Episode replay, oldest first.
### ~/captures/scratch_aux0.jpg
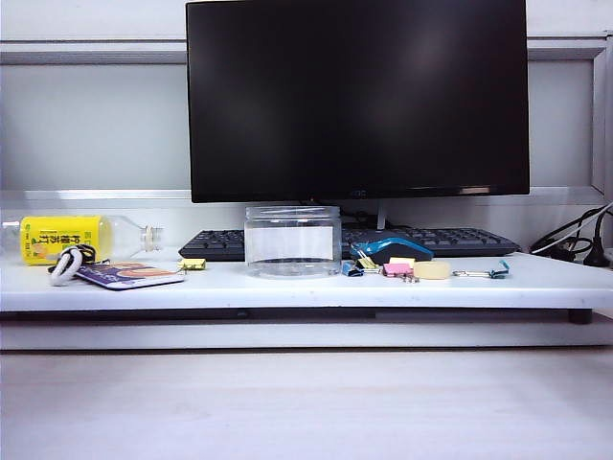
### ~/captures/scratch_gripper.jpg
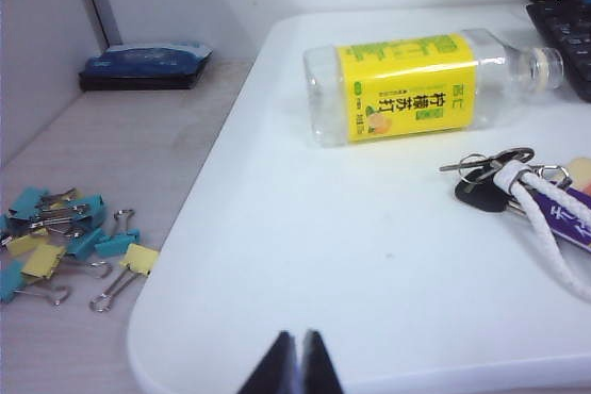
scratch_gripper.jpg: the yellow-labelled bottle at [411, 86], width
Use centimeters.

For the yellow-labelled bottle at [411, 86], the width is 6.4 cm.

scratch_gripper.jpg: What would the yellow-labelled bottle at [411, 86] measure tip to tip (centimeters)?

The span of the yellow-labelled bottle at [411, 86] along its longest direction is 17.5 cm.

